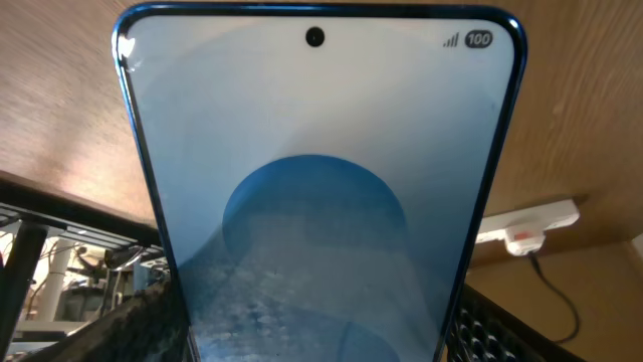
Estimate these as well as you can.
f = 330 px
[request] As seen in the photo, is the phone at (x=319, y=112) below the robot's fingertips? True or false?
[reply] False.
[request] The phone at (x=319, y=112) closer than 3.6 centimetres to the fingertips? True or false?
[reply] False.
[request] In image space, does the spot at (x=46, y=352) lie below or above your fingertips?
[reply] Below.
